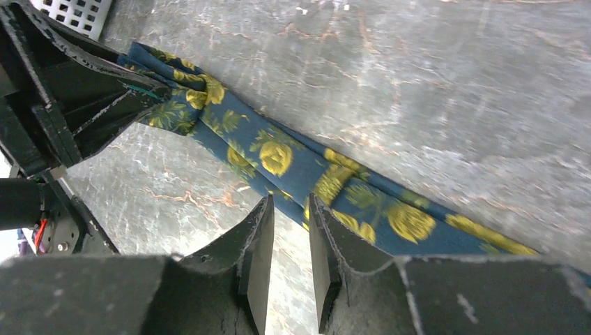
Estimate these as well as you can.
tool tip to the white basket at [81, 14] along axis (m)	0.23
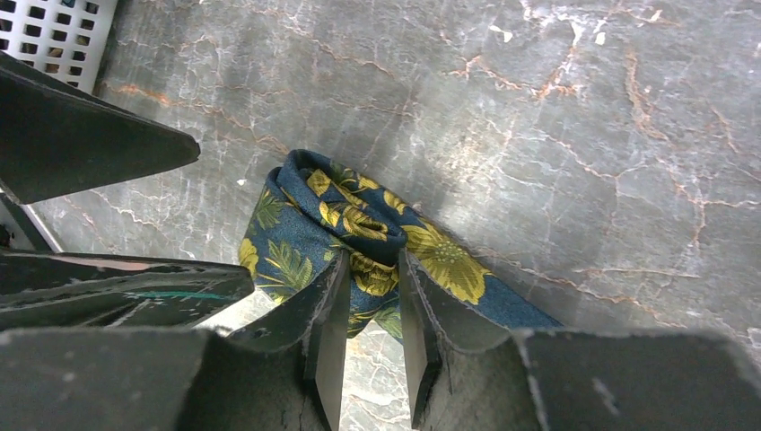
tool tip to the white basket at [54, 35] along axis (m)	0.14
